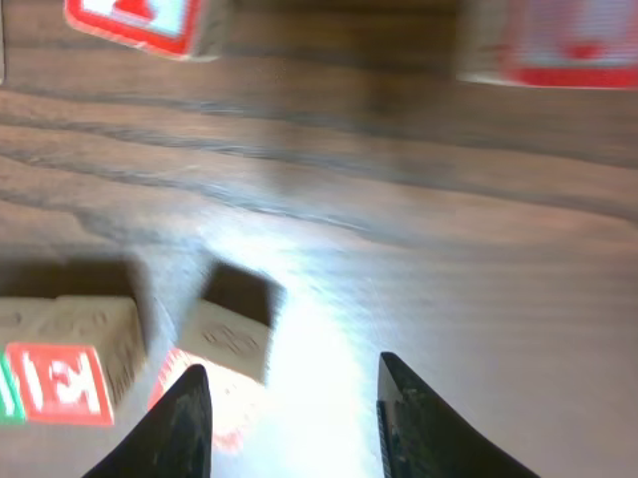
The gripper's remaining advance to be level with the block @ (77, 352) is 31 millimeters.
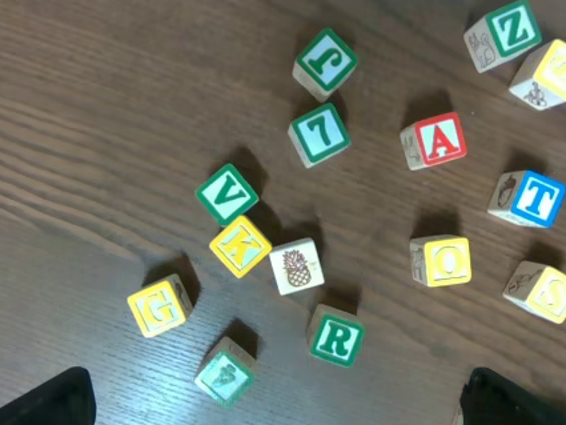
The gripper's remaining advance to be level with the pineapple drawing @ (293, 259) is 176 millimeters.
